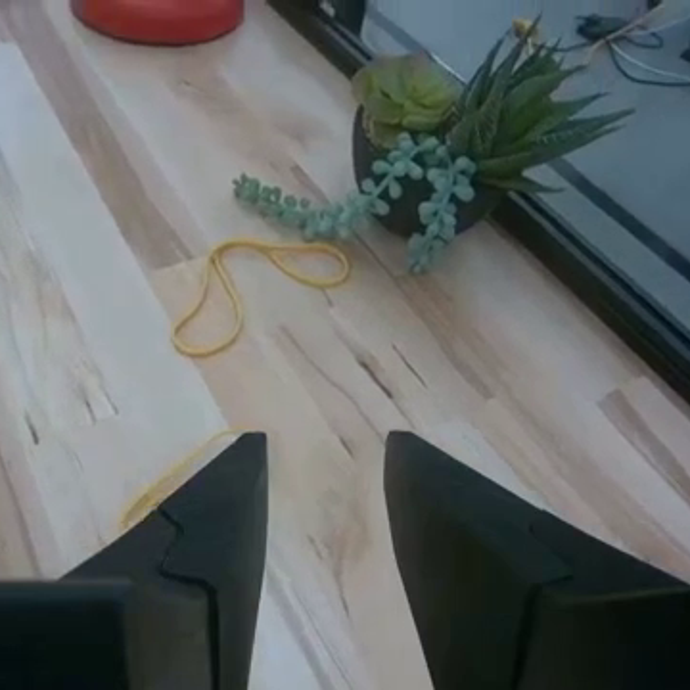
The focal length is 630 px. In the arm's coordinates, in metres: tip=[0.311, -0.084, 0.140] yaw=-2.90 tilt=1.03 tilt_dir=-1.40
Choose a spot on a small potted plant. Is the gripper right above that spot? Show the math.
Small potted plant: pixel (451, 140)
Going straight down, the gripper lands at: (249, 659)
Offset right in the image ≈ 0.092 m
Offset up in the image ≈ 0.232 m
Image right, in the arm's axes = (cos(yaw), sin(yaw)) = (cos(-2.90), sin(-2.90)) = (-0.971, -0.239)
Image up, in the arm's axes = (-sin(yaw), cos(yaw)) = (0.239, -0.971)
Move = offset right × image right + offset up × image up = 0.092 × (-0.971, -0.239) + 0.232 × (0.239, -0.971) = (-0.034, -0.247) m
Target = tip + move = (0.311, -0.084) + (-0.034, -0.247) = (0.277, -0.331) m
Length of the move = √((-0.034)² + (-0.247)²) = 0.249 m
Lined up (within 0.02 m)? 0.249 ≥ 0.02, so no
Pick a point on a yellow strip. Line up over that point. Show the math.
Yellow strip: pixel (273, 250)
Going straight down, the gripper lands at: (249, 659)
Offset right in the image ≈ 0.008 m
Offset up in the image ≈ 0.221 m
Image right, in the arm's axes = (cos(yaw), sin(yaw)) = (cos(-2.90), sin(-2.90)) = (-0.971, -0.239)
Image up, in the arm's axes = (-sin(yaw), cos(yaw)) = (0.239, -0.971)
Move = offset right × image right + offset up × image up = 0.008 × (-0.971, -0.239) + 0.221 × (0.239, -0.971) = (0.045, -0.217) m
Target = tip + move = (0.311, -0.084) + (0.045, -0.217) = (0.356, -0.301) m
Length of the move = √(0.045² + (-0.217)²) = 0.222 m
Lined up before the move (within 0.02 m)? 0.222 ≥ 0.02, so no
